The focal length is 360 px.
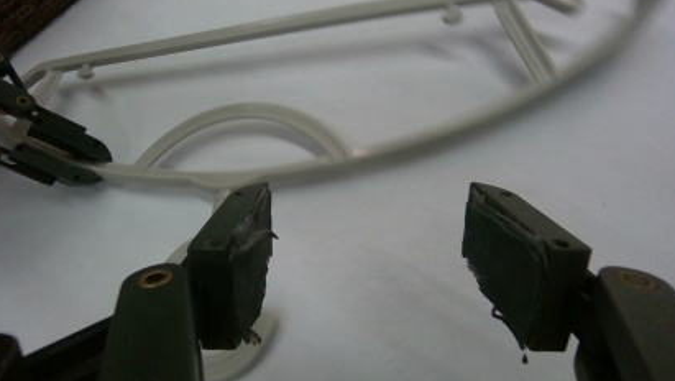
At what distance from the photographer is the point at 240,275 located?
7.2 cm

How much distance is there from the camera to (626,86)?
17.0 centimetres

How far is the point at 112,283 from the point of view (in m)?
0.177

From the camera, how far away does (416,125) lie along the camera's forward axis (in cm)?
18.3

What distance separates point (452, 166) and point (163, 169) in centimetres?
15.6

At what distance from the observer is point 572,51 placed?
7.26 inches

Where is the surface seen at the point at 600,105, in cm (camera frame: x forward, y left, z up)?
(16.8, -12.5, 4.0)

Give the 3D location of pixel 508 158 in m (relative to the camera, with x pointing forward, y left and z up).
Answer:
(0.166, -0.079, 0.015)

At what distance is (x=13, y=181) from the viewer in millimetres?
222

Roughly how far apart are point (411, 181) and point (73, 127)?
186 millimetres

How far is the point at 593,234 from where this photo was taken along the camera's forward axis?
14.4 cm

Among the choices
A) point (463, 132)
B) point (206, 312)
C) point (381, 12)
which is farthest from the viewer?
point (381, 12)

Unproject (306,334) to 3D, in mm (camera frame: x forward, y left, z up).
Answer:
(148, 13, -60)

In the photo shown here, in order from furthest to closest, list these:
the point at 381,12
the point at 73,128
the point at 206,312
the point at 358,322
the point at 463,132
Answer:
the point at 381,12 > the point at 73,128 > the point at 463,132 > the point at 358,322 > the point at 206,312

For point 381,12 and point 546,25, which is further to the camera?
point 381,12

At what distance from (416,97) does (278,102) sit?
0.078m

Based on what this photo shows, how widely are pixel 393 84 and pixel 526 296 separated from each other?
5.80 inches

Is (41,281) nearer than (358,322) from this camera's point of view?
No

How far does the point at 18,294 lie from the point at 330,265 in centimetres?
16.6

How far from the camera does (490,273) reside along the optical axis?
3.48 inches

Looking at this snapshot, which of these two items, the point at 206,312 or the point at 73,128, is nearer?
the point at 206,312

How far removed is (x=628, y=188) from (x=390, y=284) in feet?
0.357

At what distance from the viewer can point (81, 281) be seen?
0.181m
